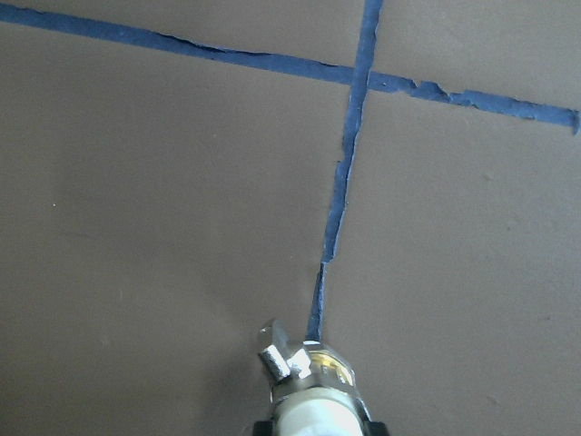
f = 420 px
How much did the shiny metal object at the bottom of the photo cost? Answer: I can't tell its price from the photo.
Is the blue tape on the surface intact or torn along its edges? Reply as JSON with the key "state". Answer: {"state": "torn"}
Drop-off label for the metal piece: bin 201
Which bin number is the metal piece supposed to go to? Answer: Bin 201
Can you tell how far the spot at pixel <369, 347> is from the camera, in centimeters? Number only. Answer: 24.0
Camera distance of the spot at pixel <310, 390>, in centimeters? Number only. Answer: 17.8
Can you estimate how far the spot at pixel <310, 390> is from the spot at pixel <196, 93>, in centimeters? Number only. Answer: 16.7
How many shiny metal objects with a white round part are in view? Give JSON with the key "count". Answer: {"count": 1}
